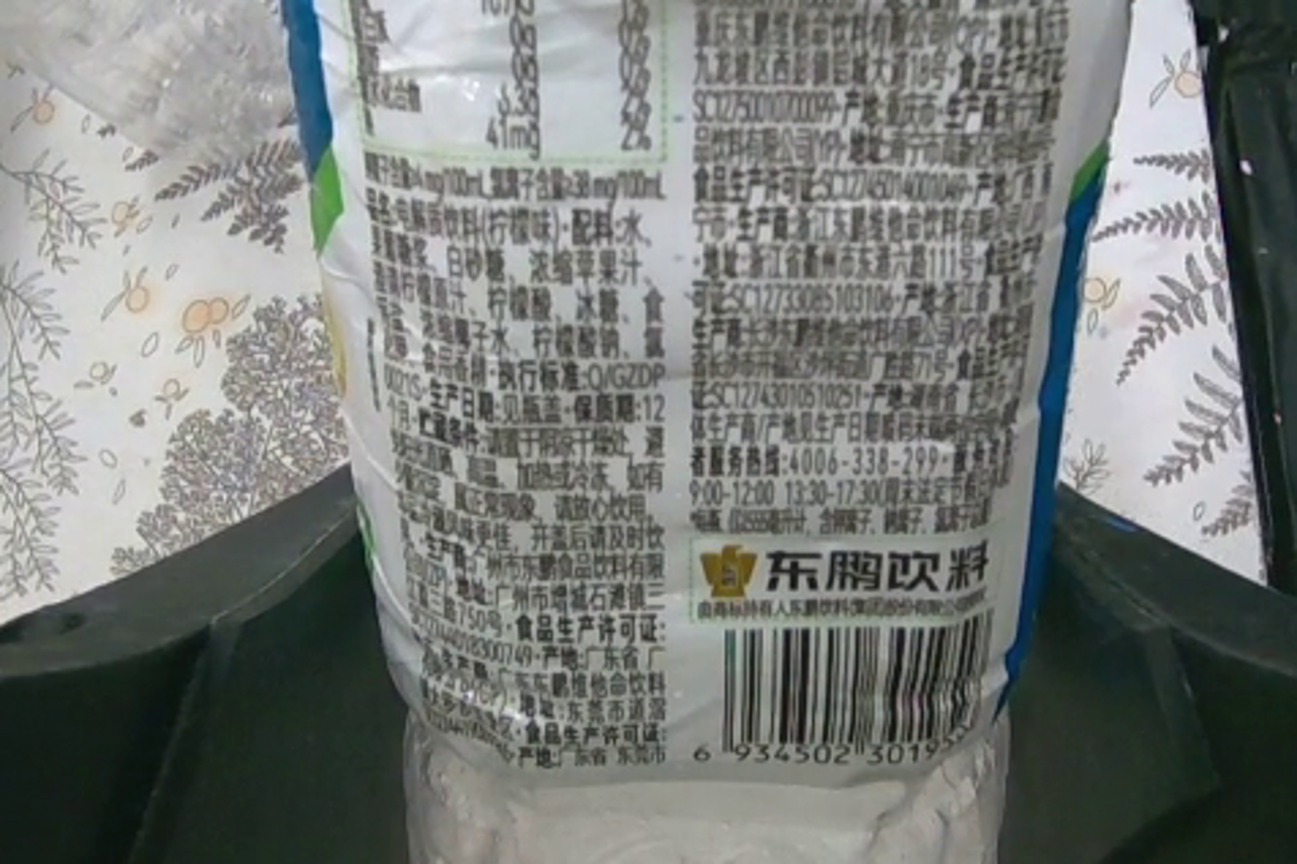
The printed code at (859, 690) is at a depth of 8.2 centimetres.
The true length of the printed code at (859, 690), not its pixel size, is 2.0 centimetres.
